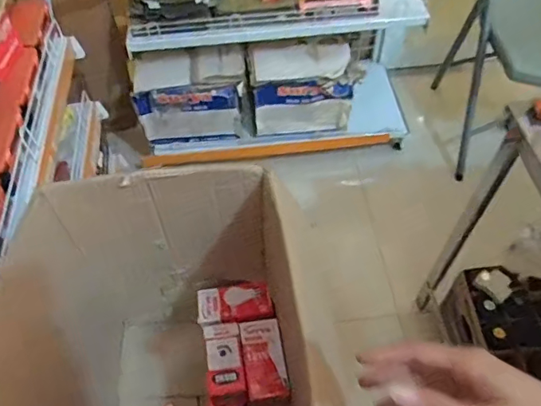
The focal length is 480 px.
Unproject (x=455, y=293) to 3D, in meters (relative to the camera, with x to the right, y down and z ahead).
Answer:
(0.479, 0.235, 1.259)

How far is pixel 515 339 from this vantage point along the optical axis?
116.7cm

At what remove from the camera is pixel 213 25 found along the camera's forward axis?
61.69 inches

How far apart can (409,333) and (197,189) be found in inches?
41.55

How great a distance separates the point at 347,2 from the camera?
1.558 meters

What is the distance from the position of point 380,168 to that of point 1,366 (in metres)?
1.630

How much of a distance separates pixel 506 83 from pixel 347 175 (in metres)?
0.623

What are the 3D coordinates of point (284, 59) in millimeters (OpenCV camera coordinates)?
(46, -495, 1728)

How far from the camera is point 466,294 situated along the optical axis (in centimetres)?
119.3

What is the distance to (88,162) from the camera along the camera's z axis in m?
1.058

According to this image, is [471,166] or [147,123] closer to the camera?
[147,123]

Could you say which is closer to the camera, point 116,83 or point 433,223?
point 433,223

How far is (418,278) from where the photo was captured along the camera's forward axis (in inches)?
62.38

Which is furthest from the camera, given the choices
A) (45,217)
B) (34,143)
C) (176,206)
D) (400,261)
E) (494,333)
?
(400,261)

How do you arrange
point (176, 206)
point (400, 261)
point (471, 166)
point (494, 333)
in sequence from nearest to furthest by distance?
point (176, 206)
point (494, 333)
point (400, 261)
point (471, 166)

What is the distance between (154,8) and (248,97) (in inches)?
17.20

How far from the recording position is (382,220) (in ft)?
5.800

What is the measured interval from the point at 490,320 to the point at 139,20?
51.11 inches

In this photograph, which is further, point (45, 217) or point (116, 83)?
point (116, 83)

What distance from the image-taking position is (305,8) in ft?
5.105

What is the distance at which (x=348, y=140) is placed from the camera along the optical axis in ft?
6.102

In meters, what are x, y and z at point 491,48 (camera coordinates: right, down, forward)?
(0.766, -0.533, 1.755)

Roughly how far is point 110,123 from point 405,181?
1.293 m
